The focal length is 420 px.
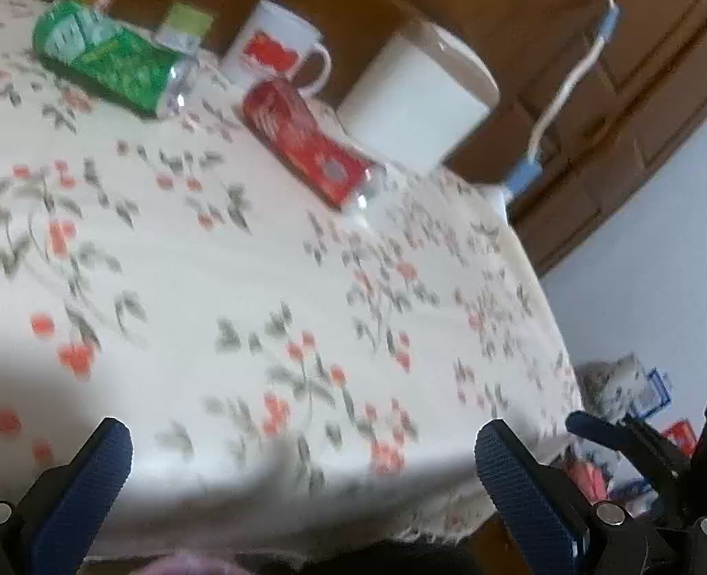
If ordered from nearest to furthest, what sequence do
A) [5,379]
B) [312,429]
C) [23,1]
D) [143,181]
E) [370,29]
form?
[5,379] → [312,429] → [143,181] → [23,1] → [370,29]

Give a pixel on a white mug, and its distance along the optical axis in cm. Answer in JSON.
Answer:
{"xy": [277, 50], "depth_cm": 43.2}

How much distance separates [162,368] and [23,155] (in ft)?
0.531

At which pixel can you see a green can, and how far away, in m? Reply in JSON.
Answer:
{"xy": [115, 57], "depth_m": 0.262}

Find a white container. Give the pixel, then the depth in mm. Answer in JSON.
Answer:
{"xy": [417, 95], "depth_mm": 530}

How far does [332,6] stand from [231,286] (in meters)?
0.479

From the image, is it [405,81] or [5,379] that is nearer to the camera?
[5,379]

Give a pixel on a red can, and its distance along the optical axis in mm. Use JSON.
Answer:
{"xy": [310, 140], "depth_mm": 356}

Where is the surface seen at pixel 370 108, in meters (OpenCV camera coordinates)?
(0.028, -0.247, 0.552)

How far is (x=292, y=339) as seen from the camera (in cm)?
24.3

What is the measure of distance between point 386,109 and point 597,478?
1096 mm

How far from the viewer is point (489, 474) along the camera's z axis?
102 mm

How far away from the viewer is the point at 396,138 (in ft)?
1.885

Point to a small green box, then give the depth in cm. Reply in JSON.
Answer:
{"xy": [184, 26], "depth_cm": 40.5}

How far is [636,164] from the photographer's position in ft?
3.431

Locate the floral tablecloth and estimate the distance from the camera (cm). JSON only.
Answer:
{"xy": [170, 274], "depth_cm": 21.3}

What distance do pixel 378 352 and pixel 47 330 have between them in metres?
0.207

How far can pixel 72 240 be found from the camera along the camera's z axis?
181mm

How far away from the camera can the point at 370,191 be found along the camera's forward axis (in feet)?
1.252

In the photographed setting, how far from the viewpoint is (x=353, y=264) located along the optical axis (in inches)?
13.53

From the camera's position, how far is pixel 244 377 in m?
0.203

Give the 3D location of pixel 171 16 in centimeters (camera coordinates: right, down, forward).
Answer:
(-20.2, -32.5, 39.3)

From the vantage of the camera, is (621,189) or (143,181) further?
(621,189)
